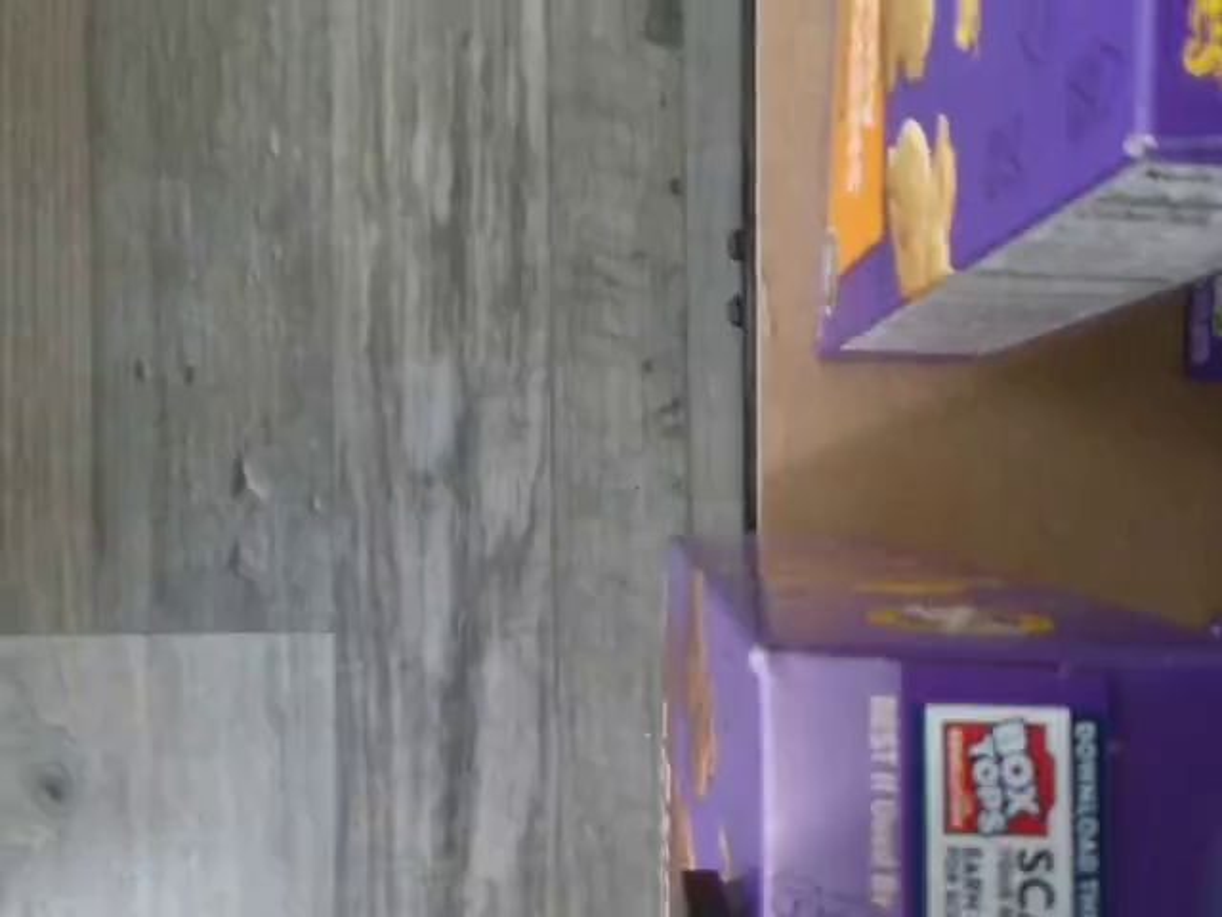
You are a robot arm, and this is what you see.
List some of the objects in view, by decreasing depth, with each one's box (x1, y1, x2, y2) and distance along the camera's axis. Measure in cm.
1. brown cardboard box: [756, 0, 1222, 619]; 33.1 cm
2. purple cracker box: [819, 0, 1222, 355]; 17.4 cm

